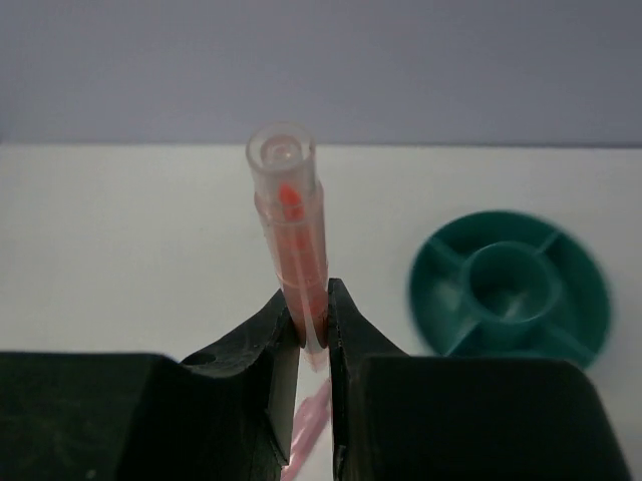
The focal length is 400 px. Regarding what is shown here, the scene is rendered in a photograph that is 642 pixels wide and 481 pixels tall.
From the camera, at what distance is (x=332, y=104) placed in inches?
18.91

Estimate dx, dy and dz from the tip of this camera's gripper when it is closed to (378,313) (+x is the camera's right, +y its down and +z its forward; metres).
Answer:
(0.057, 0.060, 0.262)

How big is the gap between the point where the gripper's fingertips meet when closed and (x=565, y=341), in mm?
222

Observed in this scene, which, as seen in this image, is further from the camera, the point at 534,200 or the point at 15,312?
the point at 15,312

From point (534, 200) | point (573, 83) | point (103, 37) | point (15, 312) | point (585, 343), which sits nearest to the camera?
point (585, 343)

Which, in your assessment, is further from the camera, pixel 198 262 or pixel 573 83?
pixel 198 262

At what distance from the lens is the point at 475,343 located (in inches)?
11.68

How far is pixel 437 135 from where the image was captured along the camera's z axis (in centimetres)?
48.8

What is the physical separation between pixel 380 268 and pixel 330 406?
15.1 cm

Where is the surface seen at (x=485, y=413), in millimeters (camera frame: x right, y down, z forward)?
(13, 14, 32)

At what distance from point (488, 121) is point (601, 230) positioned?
167 millimetres

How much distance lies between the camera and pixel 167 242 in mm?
521

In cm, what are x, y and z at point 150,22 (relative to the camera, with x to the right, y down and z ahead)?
(-19.7, -23.7, 42.9)

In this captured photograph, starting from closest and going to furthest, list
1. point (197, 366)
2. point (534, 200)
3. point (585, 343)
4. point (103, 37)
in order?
point (197, 366) → point (585, 343) → point (534, 200) → point (103, 37)

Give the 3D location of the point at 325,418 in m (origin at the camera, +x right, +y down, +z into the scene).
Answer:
(-0.004, 0.170, 0.367)

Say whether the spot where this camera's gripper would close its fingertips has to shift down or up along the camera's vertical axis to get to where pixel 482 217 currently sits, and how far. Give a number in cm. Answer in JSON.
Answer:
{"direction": "up", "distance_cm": 3.6}

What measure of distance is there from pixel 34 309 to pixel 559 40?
0.682 meters

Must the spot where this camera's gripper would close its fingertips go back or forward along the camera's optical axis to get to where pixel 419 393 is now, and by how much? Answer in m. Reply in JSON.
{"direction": "back", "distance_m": 0.116}

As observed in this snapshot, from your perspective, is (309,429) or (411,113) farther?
(411,113)

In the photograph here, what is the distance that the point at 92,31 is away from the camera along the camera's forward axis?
45.9 centimetres

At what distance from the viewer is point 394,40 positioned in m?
0.385

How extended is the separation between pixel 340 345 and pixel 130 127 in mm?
650

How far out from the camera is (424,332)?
30.2cm

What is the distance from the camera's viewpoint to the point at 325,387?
38.4 cm

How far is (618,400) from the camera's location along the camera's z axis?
12.94 inches

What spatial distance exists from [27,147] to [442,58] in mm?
720

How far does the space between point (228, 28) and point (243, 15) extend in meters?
0.027
